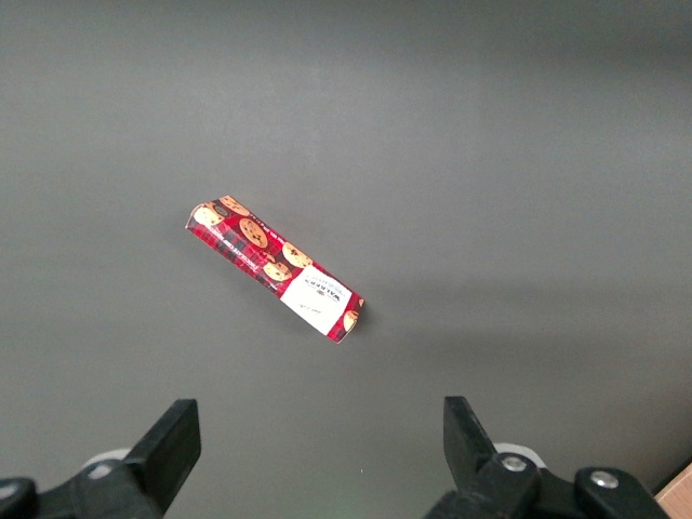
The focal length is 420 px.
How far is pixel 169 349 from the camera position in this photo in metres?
0.601

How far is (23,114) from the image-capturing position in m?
0.535

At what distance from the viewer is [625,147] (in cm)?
54.4

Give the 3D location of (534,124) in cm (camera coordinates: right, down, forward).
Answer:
(23.8, -18.0, 53.6)

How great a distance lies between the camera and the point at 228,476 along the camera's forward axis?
0.654 m

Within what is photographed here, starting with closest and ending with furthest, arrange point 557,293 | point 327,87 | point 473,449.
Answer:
point 473,449
point 327,87
point 557,293

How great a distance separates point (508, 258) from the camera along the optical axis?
0.575 meters

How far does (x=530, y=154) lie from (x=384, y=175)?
192mm

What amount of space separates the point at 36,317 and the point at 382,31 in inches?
23.85

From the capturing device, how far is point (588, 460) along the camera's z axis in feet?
2.140

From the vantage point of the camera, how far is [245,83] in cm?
52.6

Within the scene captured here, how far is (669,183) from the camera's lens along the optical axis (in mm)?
555

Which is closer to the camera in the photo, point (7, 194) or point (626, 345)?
point (7, 194)

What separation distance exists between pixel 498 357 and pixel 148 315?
0.505 metres

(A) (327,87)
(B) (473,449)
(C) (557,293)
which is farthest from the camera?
(C) (557,293)

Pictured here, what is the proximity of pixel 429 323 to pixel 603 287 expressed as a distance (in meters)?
0.248

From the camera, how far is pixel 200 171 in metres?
0.549

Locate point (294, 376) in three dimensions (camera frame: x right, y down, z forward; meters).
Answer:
(-0.079, 0.163, 0.611)

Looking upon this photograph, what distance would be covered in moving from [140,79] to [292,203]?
24.4 cm

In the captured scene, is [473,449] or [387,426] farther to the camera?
[387,426]

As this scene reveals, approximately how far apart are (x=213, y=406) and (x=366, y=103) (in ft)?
1.579

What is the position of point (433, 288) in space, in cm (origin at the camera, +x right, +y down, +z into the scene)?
(11.7, 3.2, 58.4)

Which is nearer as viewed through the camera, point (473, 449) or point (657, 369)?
point (473, 449)
